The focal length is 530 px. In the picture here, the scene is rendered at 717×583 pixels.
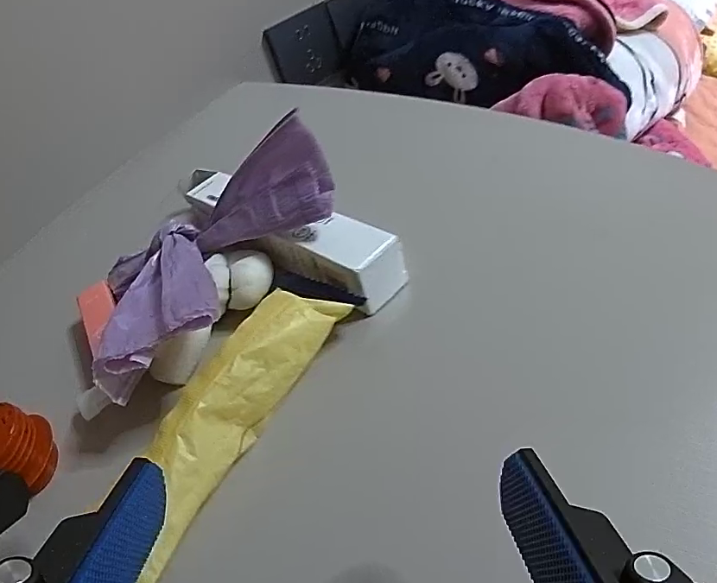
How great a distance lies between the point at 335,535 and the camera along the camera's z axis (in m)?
0.161

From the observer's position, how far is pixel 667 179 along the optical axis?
0.244m

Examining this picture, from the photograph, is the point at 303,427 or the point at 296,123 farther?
the point at 296,123

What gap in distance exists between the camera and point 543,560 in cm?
8.8

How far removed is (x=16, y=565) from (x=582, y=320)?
0.199 meters

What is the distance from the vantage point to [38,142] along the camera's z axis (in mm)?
366

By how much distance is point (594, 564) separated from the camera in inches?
2.92

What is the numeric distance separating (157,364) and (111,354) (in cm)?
4.3

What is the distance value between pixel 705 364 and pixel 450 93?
1.212 feet

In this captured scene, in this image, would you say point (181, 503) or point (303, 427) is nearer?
point (181, 503)

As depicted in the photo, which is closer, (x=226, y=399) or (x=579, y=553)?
(x=579, y=553)

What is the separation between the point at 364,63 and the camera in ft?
1.730

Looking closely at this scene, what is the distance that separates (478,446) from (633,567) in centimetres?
10.2

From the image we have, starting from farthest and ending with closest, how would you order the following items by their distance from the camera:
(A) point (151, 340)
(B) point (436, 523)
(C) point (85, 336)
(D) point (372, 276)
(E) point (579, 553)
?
(C) point (85, 336), (D) point (372, 276), (A) point (151, 340), (B) point (436, 523), (E) point (579, 553)

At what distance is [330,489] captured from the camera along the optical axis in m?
0.174

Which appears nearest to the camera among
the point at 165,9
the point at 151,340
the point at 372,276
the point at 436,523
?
the point at 436,523

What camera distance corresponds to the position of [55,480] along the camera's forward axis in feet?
0.662

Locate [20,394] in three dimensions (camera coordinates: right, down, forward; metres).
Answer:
(-0.188, 0.055, 0.249)

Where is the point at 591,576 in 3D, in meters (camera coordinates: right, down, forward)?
(0.039, 0.046, 0.072)

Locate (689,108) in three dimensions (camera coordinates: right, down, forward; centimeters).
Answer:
(58.5, -33.0, 76.6)

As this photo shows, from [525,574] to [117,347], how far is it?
159 mm

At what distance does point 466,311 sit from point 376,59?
1.271 feet

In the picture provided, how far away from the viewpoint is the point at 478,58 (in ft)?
1.485
